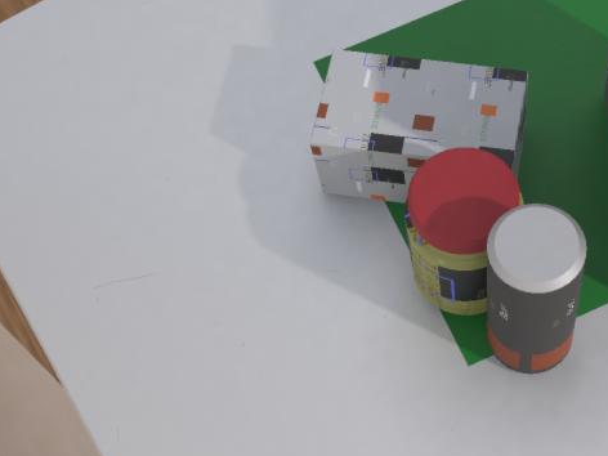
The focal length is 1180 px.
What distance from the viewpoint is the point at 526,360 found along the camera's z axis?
2.307 ft

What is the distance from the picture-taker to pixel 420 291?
2.486 ft

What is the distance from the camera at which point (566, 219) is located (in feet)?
2.053

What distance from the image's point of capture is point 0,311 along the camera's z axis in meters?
1.676

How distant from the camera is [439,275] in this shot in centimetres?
70.3

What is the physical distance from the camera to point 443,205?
676 millimetres

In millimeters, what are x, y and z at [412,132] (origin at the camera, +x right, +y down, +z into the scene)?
(69, -60, 742)

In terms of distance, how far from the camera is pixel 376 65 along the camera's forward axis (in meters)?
0.769

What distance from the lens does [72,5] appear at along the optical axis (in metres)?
0.913

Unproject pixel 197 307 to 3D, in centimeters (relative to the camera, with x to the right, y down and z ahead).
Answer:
(-7.0, 5.2, 78.3)

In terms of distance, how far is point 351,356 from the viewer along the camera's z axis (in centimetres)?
75.2

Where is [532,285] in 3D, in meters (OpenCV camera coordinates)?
(0.120, 0.030, 0.613)
